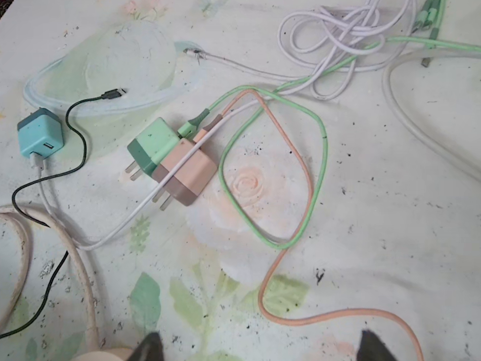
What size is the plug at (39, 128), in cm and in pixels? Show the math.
Real size ≈ 5.2 cm
Edge pixels: (37, 110), (43, 157)
Apparent size = √((43 − 37)² + (157 − 110)²) = 47 px
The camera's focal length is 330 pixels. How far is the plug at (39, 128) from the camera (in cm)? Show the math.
Distance from the camera = focal length × real size ÷ apparent size = 330 × 5.2 ÷ 47 = 36.5 cm
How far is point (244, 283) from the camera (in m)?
0.267
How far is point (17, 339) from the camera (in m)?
0.308
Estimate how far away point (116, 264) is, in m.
0.308
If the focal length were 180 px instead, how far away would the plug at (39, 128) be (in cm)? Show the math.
Distance from the camera = focal length × real size ÷ apparent size = 180 × 5.2 ÷ 47 = 19.9 cm
